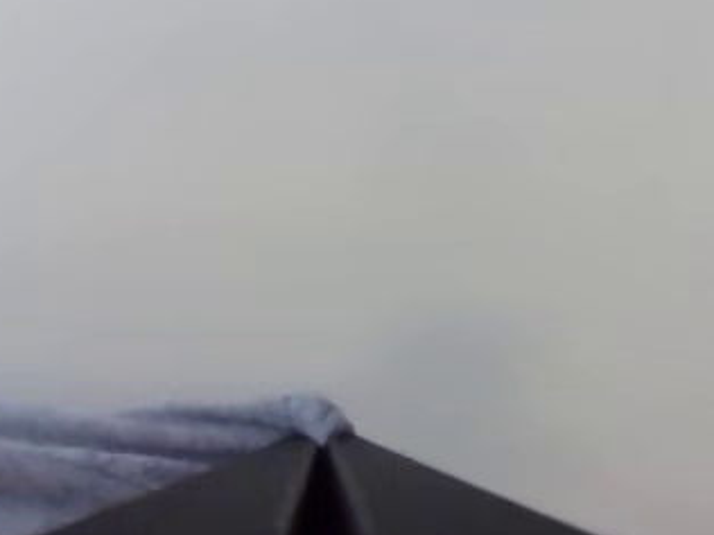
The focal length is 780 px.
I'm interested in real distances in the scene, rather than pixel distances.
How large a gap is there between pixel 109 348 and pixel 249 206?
0.11 m

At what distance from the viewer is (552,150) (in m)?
0.36

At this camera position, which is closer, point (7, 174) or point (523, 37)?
point (523, 37)

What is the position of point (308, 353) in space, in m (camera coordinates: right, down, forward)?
(-0.025, 0.044, 0.396)

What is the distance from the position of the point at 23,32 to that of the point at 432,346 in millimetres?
263

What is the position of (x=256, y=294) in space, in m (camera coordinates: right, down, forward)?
(-0.051, 0.014, 0.389)

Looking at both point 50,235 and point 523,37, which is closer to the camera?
point 523,37

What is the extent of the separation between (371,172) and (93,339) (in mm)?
176

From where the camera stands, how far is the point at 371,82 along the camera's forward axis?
1.161 ft

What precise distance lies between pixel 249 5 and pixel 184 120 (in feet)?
0.21

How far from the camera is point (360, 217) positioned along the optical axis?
0.37m

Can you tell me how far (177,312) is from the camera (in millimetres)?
395

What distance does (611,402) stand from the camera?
15.48 inches

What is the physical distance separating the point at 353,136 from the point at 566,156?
0.10 m

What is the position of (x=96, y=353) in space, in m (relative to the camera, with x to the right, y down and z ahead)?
(-0.142, 0.047, 0.406)

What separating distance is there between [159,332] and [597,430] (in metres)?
0.24

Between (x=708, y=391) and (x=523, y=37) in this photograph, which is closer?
(x=523, y=37)

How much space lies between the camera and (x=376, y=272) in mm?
381

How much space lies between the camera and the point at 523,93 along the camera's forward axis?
0.35 metres

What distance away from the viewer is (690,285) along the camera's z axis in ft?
1.22

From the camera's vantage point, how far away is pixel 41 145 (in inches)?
14.72
